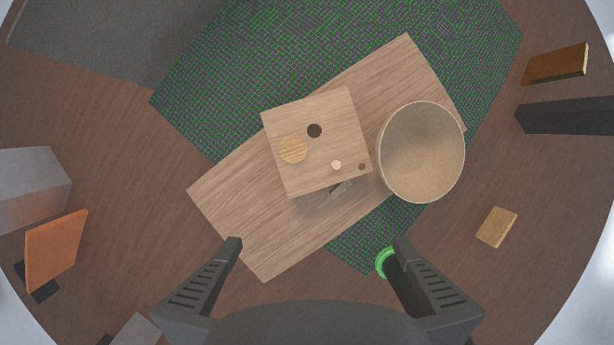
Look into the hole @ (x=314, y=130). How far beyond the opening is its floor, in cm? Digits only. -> 2.8
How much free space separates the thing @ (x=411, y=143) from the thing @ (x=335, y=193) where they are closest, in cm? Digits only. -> 6.5
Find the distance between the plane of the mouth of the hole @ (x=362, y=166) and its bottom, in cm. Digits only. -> 0.8
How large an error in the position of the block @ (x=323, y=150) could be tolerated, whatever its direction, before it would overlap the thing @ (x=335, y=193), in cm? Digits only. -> 0.6
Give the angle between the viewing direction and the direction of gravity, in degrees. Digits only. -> 8
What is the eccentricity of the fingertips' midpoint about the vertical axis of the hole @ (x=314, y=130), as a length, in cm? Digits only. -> 7.5
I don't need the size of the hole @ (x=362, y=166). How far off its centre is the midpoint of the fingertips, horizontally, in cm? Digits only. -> 11.6
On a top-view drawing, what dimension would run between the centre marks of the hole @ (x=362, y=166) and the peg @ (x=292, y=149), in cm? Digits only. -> 13.8
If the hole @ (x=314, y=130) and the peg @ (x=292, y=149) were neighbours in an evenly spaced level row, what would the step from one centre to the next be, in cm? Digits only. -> 5.3
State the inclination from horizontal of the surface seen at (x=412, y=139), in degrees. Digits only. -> 0
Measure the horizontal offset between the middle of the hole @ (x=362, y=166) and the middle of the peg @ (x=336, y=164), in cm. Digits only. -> 5.2
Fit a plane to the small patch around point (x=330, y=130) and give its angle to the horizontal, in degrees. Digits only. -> 0
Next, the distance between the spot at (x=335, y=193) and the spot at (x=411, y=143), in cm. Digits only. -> 21.3
